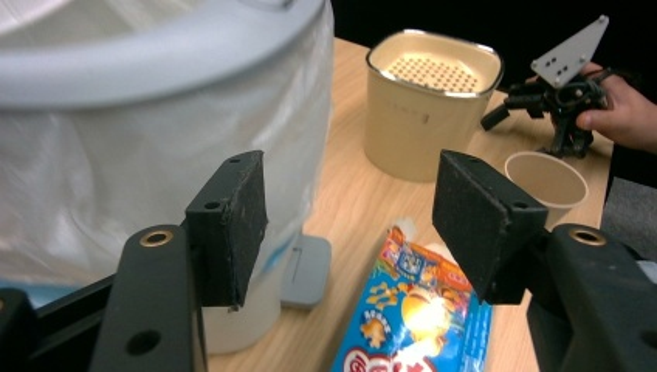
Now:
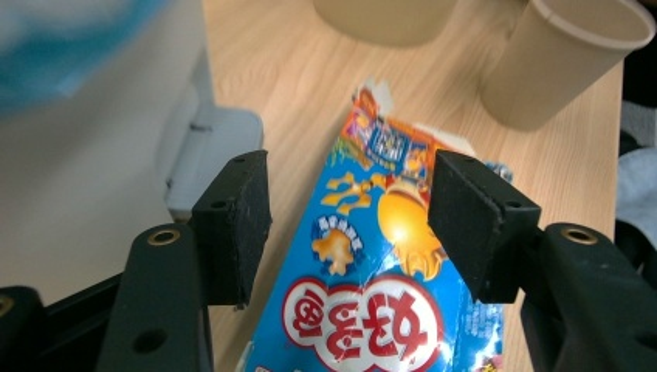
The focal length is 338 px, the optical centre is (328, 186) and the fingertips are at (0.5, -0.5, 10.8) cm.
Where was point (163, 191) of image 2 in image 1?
[277, 289]
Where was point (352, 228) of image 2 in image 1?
[385, 318]
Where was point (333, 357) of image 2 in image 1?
out of view
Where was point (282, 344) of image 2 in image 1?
out of view
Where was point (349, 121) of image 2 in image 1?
[384, 248]
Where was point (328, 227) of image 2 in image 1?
[370, 317]
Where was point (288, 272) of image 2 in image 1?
[346, 343]
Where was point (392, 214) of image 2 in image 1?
[411, 310]
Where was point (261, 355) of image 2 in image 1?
out of view
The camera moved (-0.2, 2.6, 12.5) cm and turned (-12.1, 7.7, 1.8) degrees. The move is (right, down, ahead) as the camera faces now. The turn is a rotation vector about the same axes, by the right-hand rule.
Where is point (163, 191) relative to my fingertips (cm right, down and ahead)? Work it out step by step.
Same point in image 1: (277, 289)
Lens distortion: small
Corrected for the turn = (277, 289) rotated by (12.1, -7.7, -1.8) degrees = (234, 219)
Shift in x = 234 - 163 = 71 px
Pixels from centre = 234 - 328 = -94 px
Depth = (focal length × move right - pixels from centre × move ahead) / shift = (338 × (-0.2) - (-94) × 12.5) / 71 = (-67.6 - (-1175)) / 71 = 1107.4 / 71 = 15.6 cm
Right of the camera = (x - centre x) × depth / focal length = (163 - 328) × 15.6 / 338 = -7.6 cm
Down from the camera = (y - centre y) × depth / focal length = (191 - 186) × 15.6 / 338 = 0.2 cm
Offset = (right, down, depth) - fingertips = (-7.6, 0.2, 15.6) - (0.5, -0.5, 10.8) = (-8.1, 0.7, 4.8) cm
If I closed now, would that point be between the fingertips? no
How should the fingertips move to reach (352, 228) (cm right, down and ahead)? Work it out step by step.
Same point in image 1: (385, 318)
Lens distortion: small, but the point shifts too little to triangulate reliably
Depth ≈ 16.6 cm
Right of the camera = (x - centre x) × depth / focal length = (352 - 328) × 16.6 / 338 = 1.2 cm
Down from the camera = (y - centre y) × depth / focal length = (228 - 186) × 16.6 / 338 = 2.1 cm
Offset = (right, down, depth) - fingertips = (1.2, 2.1, 16.6) - (0.5, -0.5, 10.8) = (0.7, 2.6, 5.8) cm
If I closed now, would that point be between the fingertips? no
